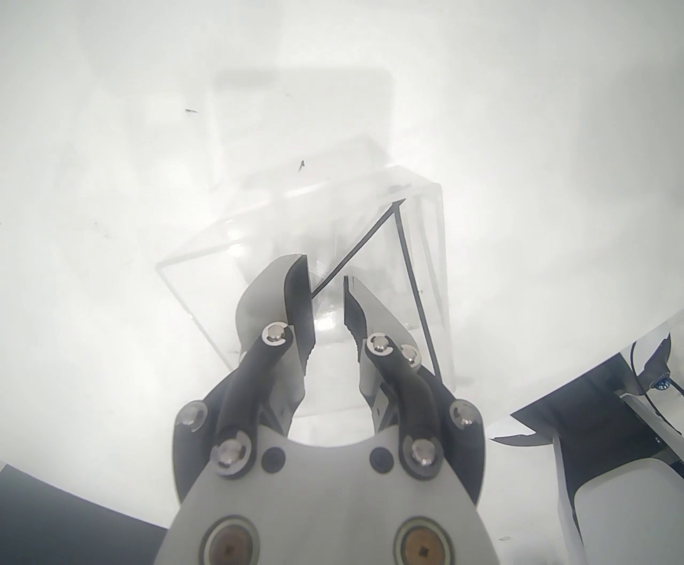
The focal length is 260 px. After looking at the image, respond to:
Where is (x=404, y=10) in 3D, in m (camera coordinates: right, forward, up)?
(0.024, 0.080, 0.093)

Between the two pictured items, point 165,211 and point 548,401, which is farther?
point 548,401

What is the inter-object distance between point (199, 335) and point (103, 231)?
7.6 centimetres

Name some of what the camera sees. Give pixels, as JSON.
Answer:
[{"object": "clear plastic block", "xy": [255, 252]}, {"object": "thin black zip tie strand", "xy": [368, 233]}]

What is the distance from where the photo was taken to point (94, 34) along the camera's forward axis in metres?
0.083

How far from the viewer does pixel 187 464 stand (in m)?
0.060

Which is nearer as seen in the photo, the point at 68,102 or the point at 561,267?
the point at 68,102

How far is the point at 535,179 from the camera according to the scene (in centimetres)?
10.6

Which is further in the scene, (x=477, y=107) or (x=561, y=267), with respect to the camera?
(x=561, y=267)

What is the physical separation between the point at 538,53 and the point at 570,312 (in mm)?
131

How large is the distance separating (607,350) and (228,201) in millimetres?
246

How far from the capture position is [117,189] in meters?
0.114

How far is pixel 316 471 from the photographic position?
0.180ft

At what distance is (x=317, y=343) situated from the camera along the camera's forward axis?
6.22 inches

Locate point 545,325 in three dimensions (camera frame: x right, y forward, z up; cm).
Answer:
(12.6, 14.5, -2.4)

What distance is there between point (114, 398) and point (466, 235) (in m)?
0.281

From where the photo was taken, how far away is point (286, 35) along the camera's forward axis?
8.5 cm

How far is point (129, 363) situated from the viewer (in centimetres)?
17.5
